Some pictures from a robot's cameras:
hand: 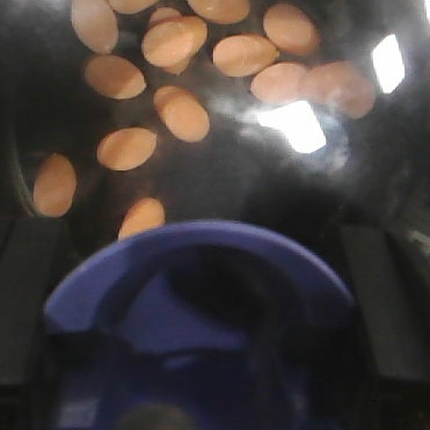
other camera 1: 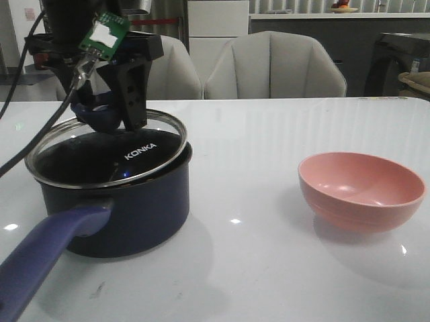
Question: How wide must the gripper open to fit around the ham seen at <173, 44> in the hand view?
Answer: 0.019 m

